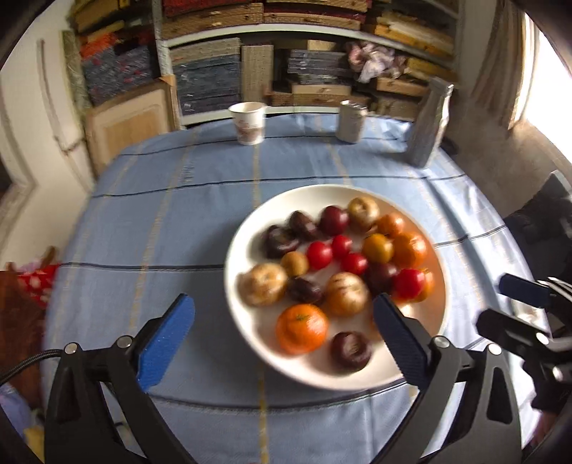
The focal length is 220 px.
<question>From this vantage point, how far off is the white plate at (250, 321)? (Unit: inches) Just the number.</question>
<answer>7.5</answer>
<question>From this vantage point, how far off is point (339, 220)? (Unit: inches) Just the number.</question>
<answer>10.0</answer>
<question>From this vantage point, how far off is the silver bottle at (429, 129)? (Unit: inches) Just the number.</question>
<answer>13.6</answer>
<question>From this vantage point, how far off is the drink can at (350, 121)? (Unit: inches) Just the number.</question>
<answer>16.3</answer>
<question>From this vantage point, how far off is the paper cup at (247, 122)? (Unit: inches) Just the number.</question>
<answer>15.7</answer>
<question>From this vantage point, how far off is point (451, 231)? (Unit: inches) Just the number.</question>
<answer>11.7</answer>
